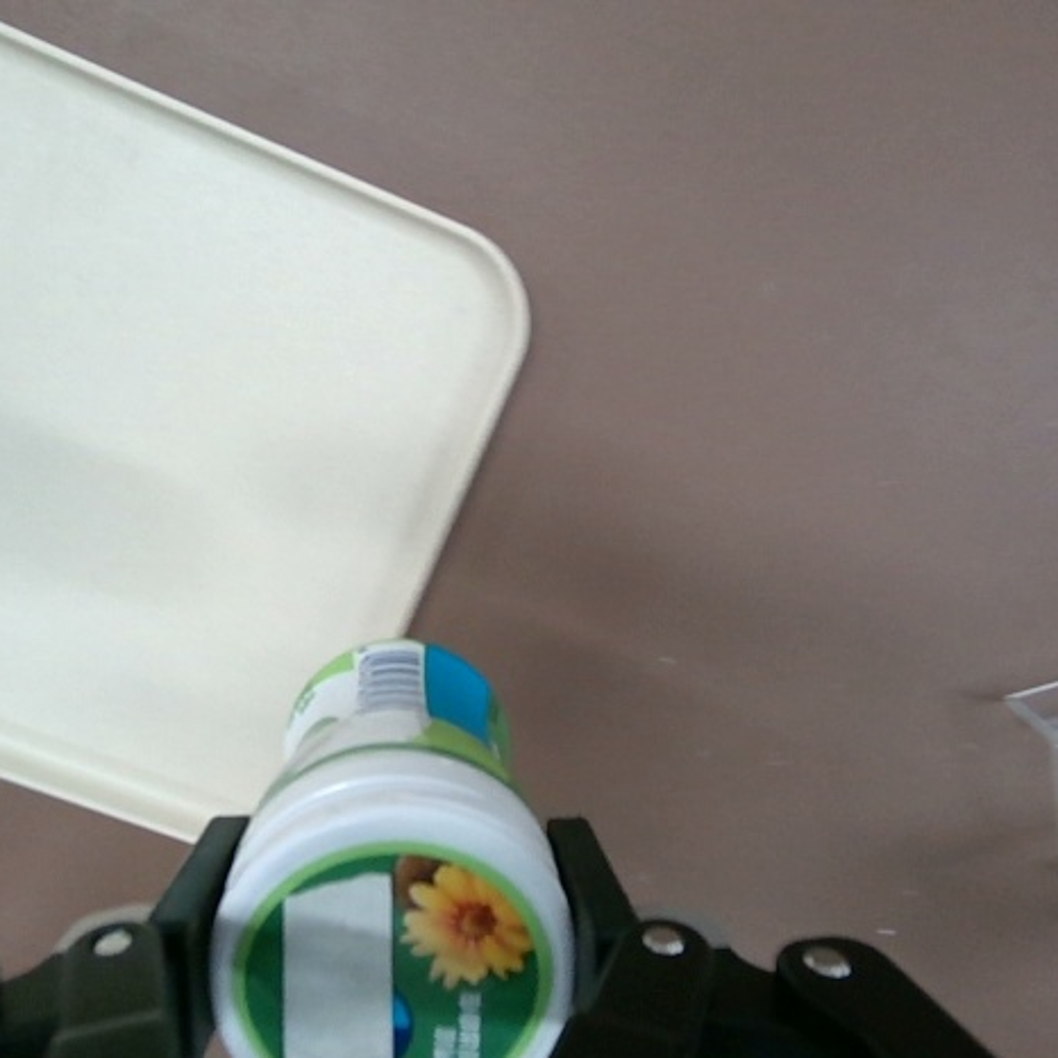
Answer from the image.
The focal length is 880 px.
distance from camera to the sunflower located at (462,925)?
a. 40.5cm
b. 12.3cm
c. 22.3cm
b.
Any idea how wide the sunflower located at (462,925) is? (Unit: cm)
1.3cm
